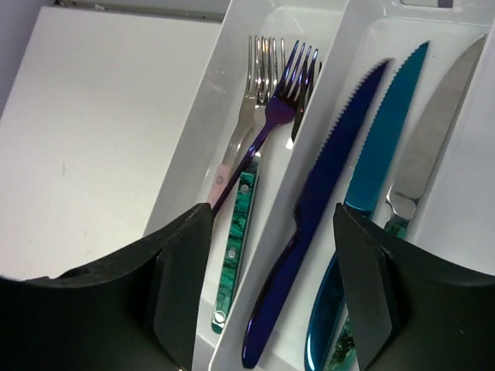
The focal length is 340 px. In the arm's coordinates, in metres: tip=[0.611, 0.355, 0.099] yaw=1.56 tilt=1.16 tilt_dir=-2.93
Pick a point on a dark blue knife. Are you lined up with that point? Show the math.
Dark blue knife: pixel (330, 178)
Where the gripper would land, going straight down: (329, 223)
Error right in the picture ≈ 0.003 m
Error up in the picture ≈ 0.028 m
Picture right, in the arm's axes = (cos(yaw), sin(yaw)) = (cos(1.56), sin(1.56)) = (0.011, 1.000)
Picture up, in the arm's axes = (-sin(yaw), cos(yaw)) = (-1.000, 0.011)
Move = error right * picture right + error up * picture up = 0.003 * (0.011, 1.000) + 0.028 * (-1.000, 0.011) = (-0.028, 0.003) m
Target = tip + move = (0.611, 0.355) + (-0.028, 0.003) = (0.583, 0.358) m
Distance to move = sqrt((-0.028)^2 + 0.003^2) = 0.028 m
Lined up (within 0.02 m)? 0.028 >= 0.02, so no
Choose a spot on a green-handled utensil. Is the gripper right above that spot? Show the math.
Green-handled utensil: pixel (233, 247)
Where the gripper would land, going straight down: (329, 223)
Error right in the picture ≈ -0.071 m
Error up in the picture ≈ -0.015 m
Picture right, in the arm's axes = (cos(yaw), sin(yaw)) = (cos(1.56), sin(1.56)) = (0.011, 1.000)
Picture up, in the arm's axes = (-sin(yaw), cos(yaw)) = (-1.000, 0.011)
Move = error right * picture right + error up * picture up = -0.071 * (0.011, 1.000) + (-0.015) * (-1.000, 0.011) = (0.014, -0.071) m
Target = tip + move = (0.611, 0.355) + (0.014, -0.071) = (0.625, 0.284) m
Distance to move = sqrt(0.014^2 + (-0.071)^2) = 0.072 m
Lined up (within 0.02 m)? 0.072 >= 0.02, so no
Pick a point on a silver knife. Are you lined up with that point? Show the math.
Silver knife: pixel (438, 127)
Where the gripper would land, going straight down: (329, 223)
Error right in the picture ≈ 0.070 m
Error up in the picture ≈ 0.052 m
Picture right, in the arm's axes = (cos(yaw), sin(yaw)) = (cos(1.56), sin(1.56)) = (0.011, 1.000)
Picture up, in the arm's axes = (-sin(yaw), cos(yaw)) = (-1.000, 0.011)
Move = error right * picture right + error up * picture up = 0.070 * (0.011, 1.000) + 0.052 * (-1.000, 0.011) = (-0.051, 0.071) m
Target = tip + move = (0.611, 0.355) + (-0.051, 0.071) = (0.560, 0.426) m
Distance to move = sqrt((-0.051)^2 + 0.071^2) = 0.087 m
Lined up (within 0.02 m)? 0.087 >= 0.02, so no
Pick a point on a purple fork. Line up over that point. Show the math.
Purple fork: pixel (276, 113)
Where the gripper would land, going straight down: (329, 223)
Error right in the picture ≈ -0.035 m
Error up in the picture ≈ 0.080 m
Picture right, in the arm's axes = (cos(yaw), sin(yaw)) = (cos(1.56), sin(1.56)) = (0.011, 1.000)
Picture up, in the arm's axes = (-sin(yaw), cos(yaw)) = (-1.000, 0.011)
Move = error right * picture right + error up * picture up = -0.035 * (0.011, 1.000) + 0.080 * (-1.000, 0.011) = (-0.080, -0.034) m
Target = tip + move = (0.611, 0.355) + (-0.080, -0.034) = (0.531, 0.321) m
Distance to move = sqrt((-0.080)^2 + (-0.034)^2) = 0.087 m
Lined up before the move (within 0.02 m)? 0.087 >= 0.02, so no
